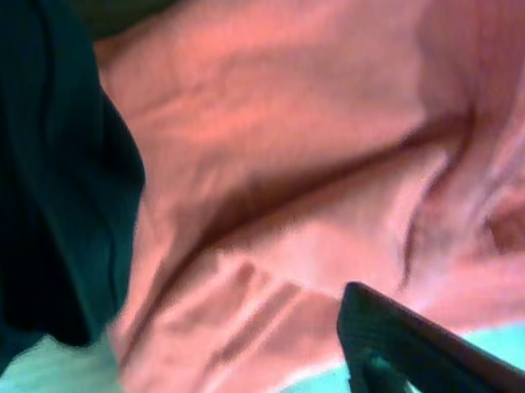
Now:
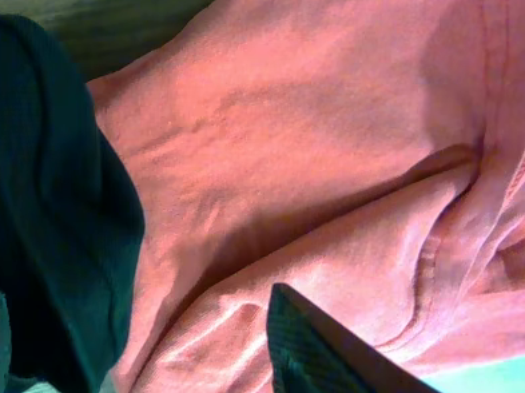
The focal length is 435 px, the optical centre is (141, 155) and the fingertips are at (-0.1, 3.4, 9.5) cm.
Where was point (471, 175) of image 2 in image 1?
[462, 143]
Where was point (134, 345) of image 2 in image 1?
[132, 302]
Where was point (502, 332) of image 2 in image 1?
[489, 300]
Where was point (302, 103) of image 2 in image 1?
[300, 68]
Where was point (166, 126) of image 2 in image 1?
[166, 88]
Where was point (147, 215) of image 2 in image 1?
[148, 175]
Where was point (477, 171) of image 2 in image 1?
[468, 140]
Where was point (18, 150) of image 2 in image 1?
[22, 98]
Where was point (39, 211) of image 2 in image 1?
[45, 164]
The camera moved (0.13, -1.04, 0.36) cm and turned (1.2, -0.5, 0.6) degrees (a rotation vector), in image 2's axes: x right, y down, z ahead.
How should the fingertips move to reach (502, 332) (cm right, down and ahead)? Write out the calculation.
In image 1: (489, 300)
Lens distortion: small
With the camera's turn undone = (489, 300) rotated by (-1.2, 0.5, -0.6) degrees = (499, 308)
Parallax in y = 308 − 332 = -24 px
Pixels from centre = 308 − 155 = 153 px
Depth = (focal length × move down − pixels from centre × move ahead) / parallax = (435 × (-1.04) − 153 × 0.36) / (-24) = (-452.4 − 55.08) / (-24) = -507.48 / (-24) = 21.1 cm
Right of the camera ≈ 17.8 cm
Down from the camera ≈ 8.7 cm
From the fingertips = (right, down, depth) − fingertips = (17.8, 8.7, 21.1) − (-0.1, 3.4, 9.5) = (17.9, 5.3, 11.6) cm
Would the fingertips close on that exact spot? no
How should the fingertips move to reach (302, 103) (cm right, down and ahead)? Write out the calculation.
In image 1: (300, 68)
Lens distortion: small
With the camera's turn undone = (300, 68) rotated by (-1.2, 0.5, -0.6) degrees = (303, 75)
Parallax in y = 75 − 103 = -28 px
Pixels from centre = 75 − 155 = -80 px
Depth = (focal length × move down − pixels from centre × move ahead) / parallax = (435 × (-1.04) − (-80) × 0.36) / (-28) = (-452.4 − (-28.8)) / (-28) = -423.6 / (-28) = 15.1 cm
Right of the camera = (x − centre x) × depth / focal length = (302 − 141) × 15.1 / 435 = 5.6 cm
Down from the camera = (y − centre y) × depth / focal length = (103 − 155) × 15.1 / 435 = -1.8 cm
From the fingertips = (right, down, depth) − fingertips = (5.6, -1.8, 15.1) − (-0.1, 3.4, 9.5) = (5.7, -5.2, 5.6) cm
Would the fingertips close on that exact spot? no
